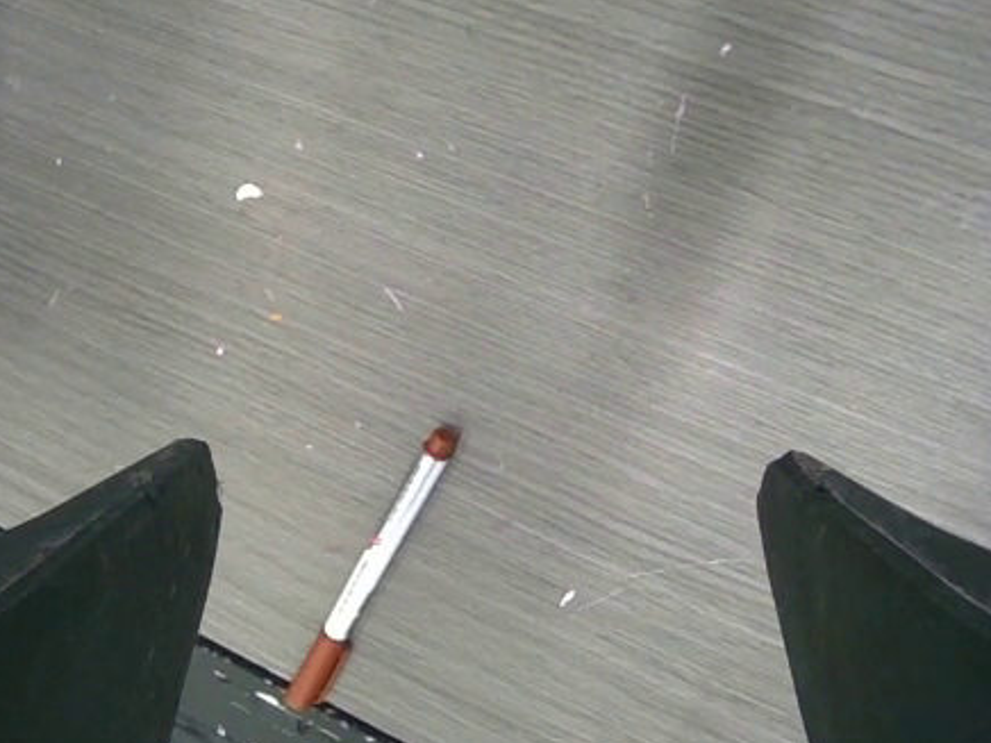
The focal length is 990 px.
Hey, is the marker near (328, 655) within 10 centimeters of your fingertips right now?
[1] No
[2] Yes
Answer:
1
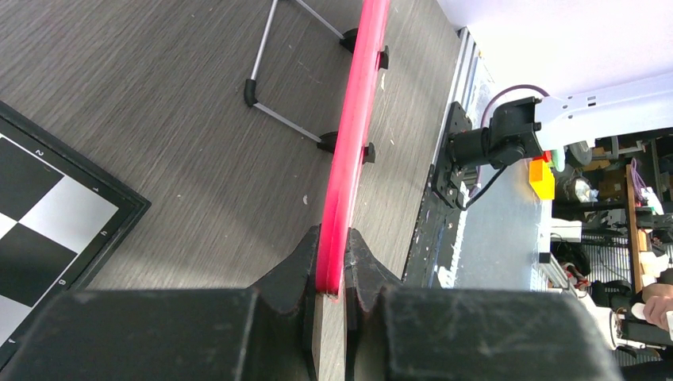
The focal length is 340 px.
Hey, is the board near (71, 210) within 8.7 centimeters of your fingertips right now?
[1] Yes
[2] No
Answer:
2
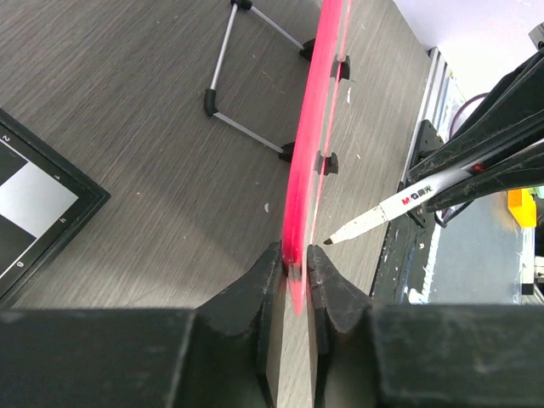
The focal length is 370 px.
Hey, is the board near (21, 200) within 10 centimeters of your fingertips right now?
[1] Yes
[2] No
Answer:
2
